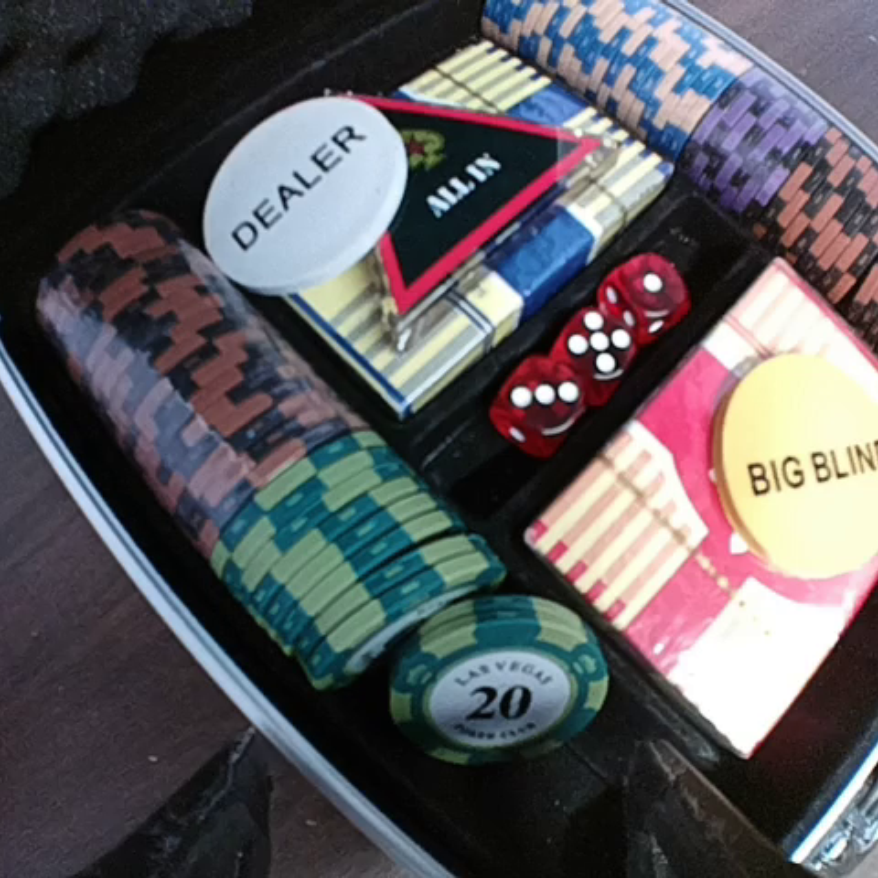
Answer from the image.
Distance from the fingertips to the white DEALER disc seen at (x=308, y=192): 11.2 centimeters.
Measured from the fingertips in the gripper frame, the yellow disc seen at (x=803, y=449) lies 7.3 centimeters to the right, 4.2 centimeters up and 3.9 centimeters forward.
